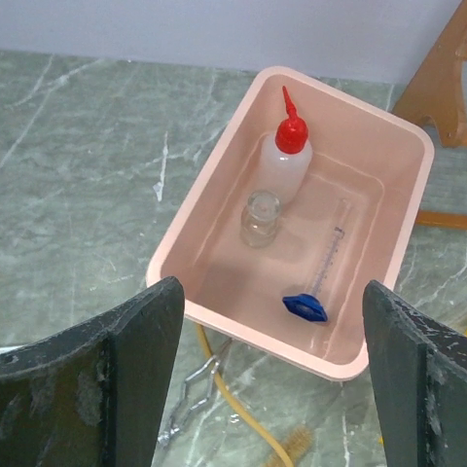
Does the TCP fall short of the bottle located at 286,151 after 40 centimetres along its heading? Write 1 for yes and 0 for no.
0
